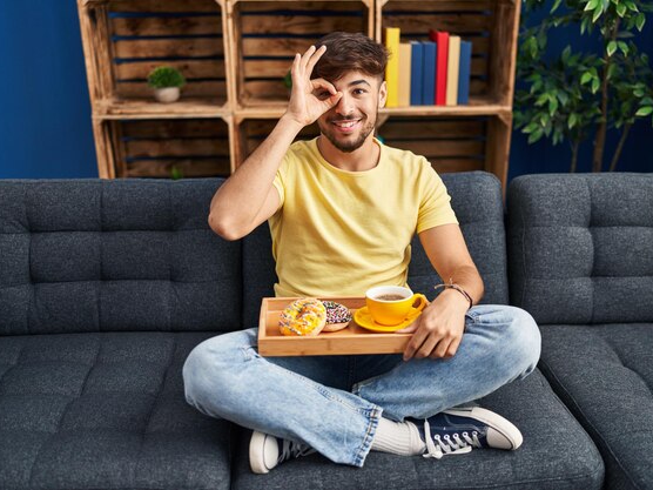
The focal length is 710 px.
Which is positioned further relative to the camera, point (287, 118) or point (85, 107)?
point (85, 107)

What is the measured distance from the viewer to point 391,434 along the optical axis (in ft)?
4.50

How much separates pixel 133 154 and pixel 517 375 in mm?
2428

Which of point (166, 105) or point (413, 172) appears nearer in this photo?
point (413, 172)

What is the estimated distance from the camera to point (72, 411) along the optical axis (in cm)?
147

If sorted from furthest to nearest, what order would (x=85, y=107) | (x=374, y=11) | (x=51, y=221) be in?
1. (x=85, y=107)
2. (x=374, y=11)
3. (x=51, y=221)

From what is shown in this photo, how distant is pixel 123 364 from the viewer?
167cm

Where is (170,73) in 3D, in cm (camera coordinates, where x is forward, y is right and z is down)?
(297, -65, -72)

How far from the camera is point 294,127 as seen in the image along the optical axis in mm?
1563

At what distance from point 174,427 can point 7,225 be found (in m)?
0.75

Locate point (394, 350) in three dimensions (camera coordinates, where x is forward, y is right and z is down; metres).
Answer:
(1.39, 0.13, 0.21)

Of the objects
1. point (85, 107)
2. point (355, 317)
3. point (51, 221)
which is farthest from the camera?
point (85, 107)

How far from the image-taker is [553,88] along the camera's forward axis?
2.77 meters

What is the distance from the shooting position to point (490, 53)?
318cm

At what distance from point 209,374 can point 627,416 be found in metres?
0.84

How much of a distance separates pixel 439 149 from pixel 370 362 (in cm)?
205

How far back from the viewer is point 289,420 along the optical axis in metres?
1.33

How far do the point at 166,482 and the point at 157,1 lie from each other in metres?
2.36

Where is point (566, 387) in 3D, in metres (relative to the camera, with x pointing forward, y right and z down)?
(1.58, 0.54, 0.32)

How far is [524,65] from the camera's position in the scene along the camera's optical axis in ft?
9.59

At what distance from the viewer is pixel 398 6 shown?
3.11 m

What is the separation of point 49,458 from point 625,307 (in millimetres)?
1419

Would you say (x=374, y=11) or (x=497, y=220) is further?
(x=374, y=11)
